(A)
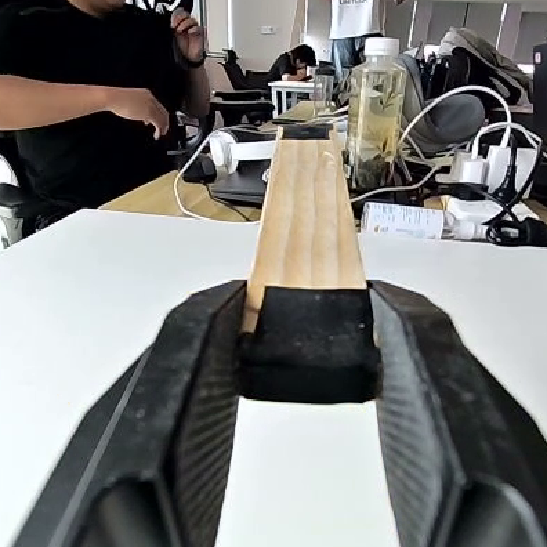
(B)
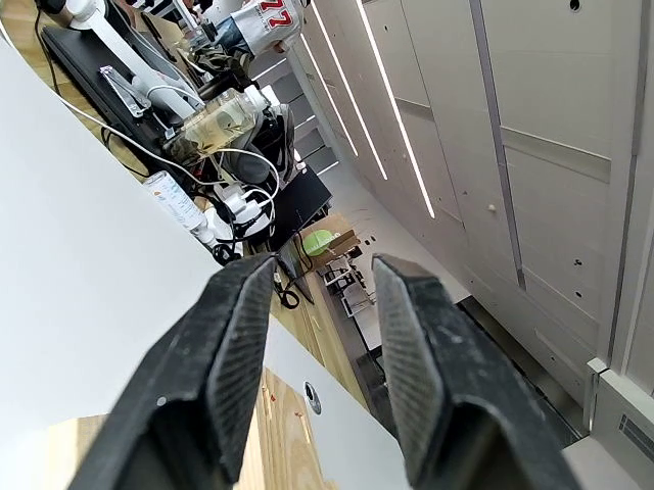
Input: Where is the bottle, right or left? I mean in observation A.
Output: right
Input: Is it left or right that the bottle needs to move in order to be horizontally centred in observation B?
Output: right
